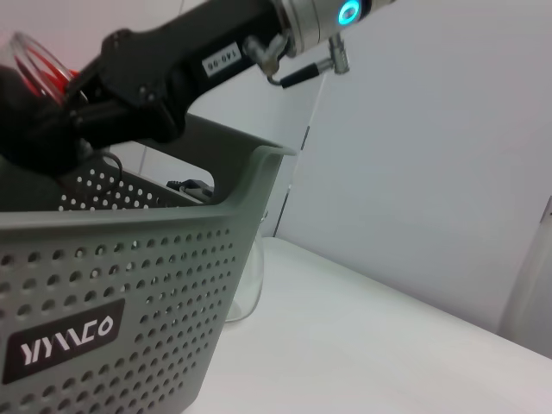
Checking: how far is point (312, 263) from my camera right now?
The camera is 84.1 cm from point (312, 263).
Say the depth of point (117, 188).
Depth: 43.5 cm.
Please estimate how far point (312, 263) lies from point (178, 259).
Around 59.0 cm, point to point.
camera to point (213, 397) distance pls
Close to 38.8 cm.
Looking at this photo, what's the depth of point (56, 25)?
About 44.4 cm from the camera.
Point (203, 349) or point (178, 259): which one is farther away from the camera?
The farther one is point (203, 349).
